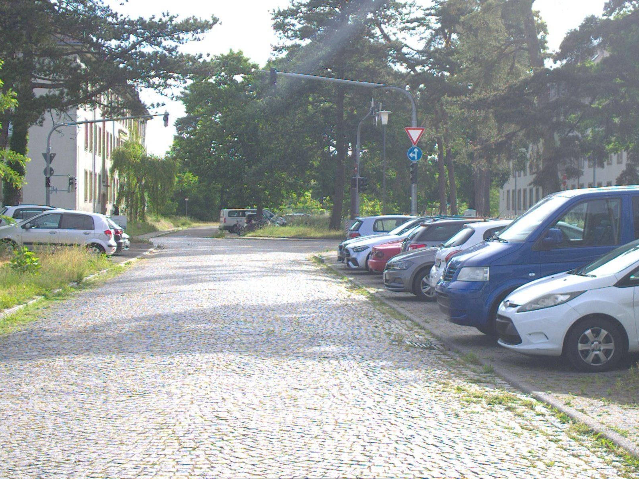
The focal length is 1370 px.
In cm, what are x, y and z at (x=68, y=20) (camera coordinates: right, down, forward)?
(-1054, -917, 5748)

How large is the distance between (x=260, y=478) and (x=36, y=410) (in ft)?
10.7

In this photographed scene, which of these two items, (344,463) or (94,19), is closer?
(344,463)

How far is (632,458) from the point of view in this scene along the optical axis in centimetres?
928

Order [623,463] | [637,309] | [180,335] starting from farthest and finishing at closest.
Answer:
1. [180,335]
2. [637,309]
3. [623,463]

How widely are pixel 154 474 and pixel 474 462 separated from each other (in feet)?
6.90

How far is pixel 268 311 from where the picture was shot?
69.5 ft

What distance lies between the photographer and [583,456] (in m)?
9.45

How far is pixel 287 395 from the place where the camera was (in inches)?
456

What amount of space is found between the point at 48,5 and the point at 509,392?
48.4 metres

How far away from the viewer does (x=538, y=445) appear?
9751mm

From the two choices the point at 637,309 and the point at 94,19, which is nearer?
the point at 637,309

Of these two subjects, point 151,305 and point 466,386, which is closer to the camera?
point 466,386

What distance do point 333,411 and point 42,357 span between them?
5.05 metres

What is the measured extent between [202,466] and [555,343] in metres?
6.68

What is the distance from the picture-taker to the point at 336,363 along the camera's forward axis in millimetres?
14200

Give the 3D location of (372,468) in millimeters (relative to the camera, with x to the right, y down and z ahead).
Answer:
(312, 1356, 8147)

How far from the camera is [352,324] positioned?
62.8 feet

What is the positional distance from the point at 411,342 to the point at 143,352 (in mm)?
3933

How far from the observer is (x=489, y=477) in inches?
323

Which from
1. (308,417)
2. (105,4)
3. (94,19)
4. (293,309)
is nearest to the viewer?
(308,417)

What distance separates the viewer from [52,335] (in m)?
17.2

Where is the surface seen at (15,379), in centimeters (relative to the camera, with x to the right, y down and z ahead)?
(-284, 130, 1278)
